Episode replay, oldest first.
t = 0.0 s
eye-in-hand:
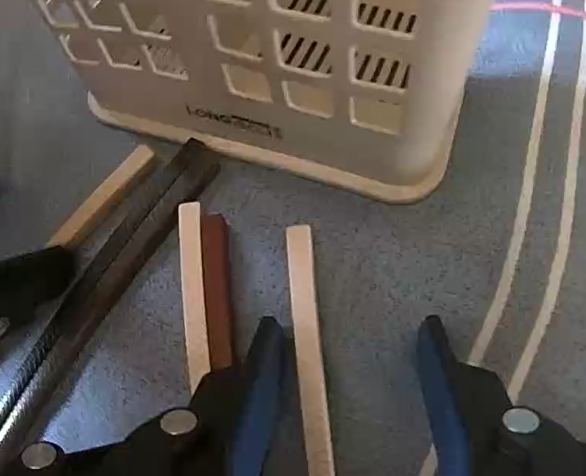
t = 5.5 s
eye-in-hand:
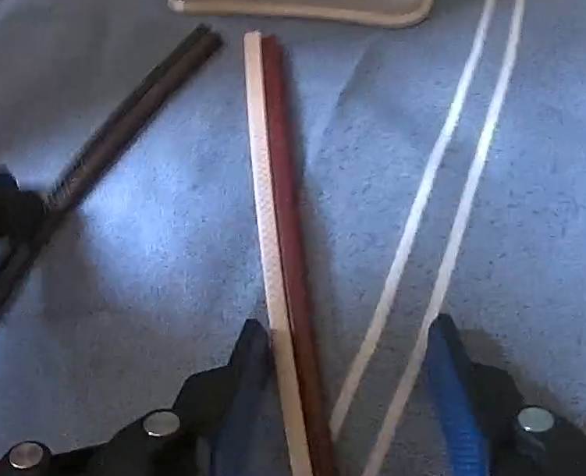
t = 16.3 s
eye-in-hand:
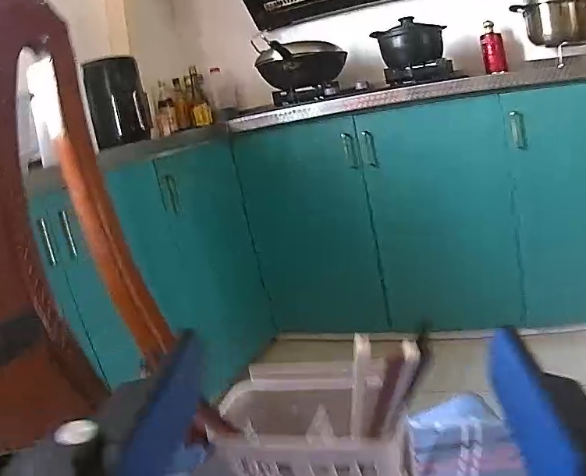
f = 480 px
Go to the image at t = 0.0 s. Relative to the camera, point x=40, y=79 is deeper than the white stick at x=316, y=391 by 60 millimetres.
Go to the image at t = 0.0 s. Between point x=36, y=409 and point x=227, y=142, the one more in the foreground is point x=36, y=409.
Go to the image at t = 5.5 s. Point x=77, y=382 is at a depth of 134 millimetres.
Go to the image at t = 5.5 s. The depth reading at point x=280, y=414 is 121 millimetres.
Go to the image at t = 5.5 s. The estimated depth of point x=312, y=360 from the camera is 127 millimetres.
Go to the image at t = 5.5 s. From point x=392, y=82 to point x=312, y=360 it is 106 millimetres.
